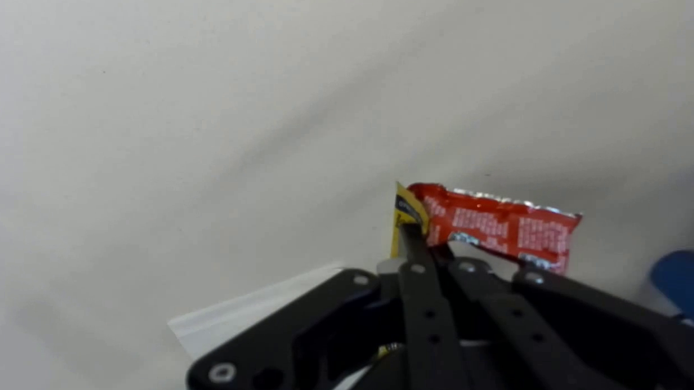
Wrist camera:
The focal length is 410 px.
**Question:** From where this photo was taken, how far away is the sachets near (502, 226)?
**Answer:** 6.0 inches

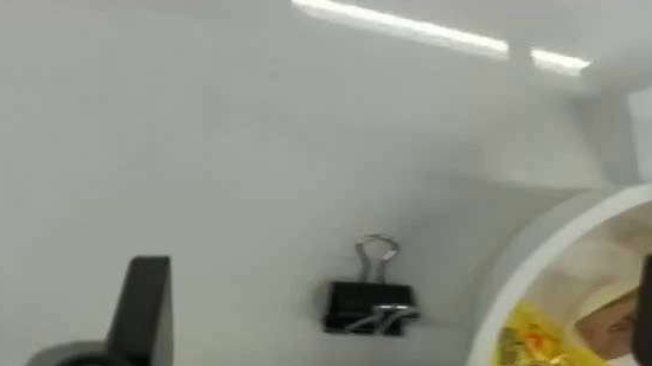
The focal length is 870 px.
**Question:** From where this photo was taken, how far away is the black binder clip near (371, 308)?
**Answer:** 13.2 inches

